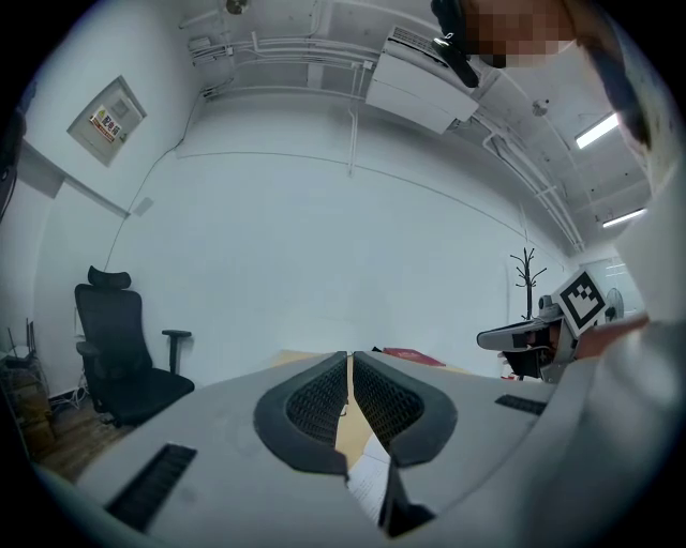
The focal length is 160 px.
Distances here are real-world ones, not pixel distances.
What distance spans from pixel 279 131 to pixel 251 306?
144.4 centimetres

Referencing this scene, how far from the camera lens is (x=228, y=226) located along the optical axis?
893mm

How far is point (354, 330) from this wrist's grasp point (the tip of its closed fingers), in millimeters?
892

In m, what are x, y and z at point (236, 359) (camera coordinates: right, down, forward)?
(-0.648, 0.512, 0.785)

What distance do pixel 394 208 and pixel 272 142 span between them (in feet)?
3.70

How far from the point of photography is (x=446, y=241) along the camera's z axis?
1195mm

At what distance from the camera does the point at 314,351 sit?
888 mm

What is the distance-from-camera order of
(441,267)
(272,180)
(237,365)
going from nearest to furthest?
(237,365) → (272,180) → (441,267)

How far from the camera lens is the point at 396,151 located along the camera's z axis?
4.135 feet

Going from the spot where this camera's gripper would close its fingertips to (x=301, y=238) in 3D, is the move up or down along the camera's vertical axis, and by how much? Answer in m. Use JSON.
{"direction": "up", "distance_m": 0.270}

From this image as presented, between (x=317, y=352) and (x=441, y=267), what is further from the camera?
(x=441, y=267)

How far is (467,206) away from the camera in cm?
133.2

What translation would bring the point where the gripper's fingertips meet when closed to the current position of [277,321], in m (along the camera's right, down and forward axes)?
(-0.405, 0.228, 0.762)

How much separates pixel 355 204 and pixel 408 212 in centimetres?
42.8

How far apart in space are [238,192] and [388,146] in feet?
4.40

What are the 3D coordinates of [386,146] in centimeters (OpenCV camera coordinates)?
(37.5, -118.0, 125.2)

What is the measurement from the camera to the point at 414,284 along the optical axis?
107.4 cm

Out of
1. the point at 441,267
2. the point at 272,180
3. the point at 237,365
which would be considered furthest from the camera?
the point at 441,267

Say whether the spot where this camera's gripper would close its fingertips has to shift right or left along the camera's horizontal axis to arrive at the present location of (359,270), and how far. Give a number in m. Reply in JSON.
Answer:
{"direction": "right", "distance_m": 0.078}

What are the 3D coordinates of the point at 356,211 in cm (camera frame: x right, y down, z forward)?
(7.2, -42.6, 107.4)

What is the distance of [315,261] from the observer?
96.7 cm

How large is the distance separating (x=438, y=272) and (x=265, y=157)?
1595 mm

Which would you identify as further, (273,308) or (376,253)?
(376,253)

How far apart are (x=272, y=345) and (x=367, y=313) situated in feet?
1.95

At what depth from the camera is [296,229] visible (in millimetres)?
974

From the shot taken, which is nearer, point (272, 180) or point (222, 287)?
point (222, 287)

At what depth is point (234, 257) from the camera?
873 millimetres
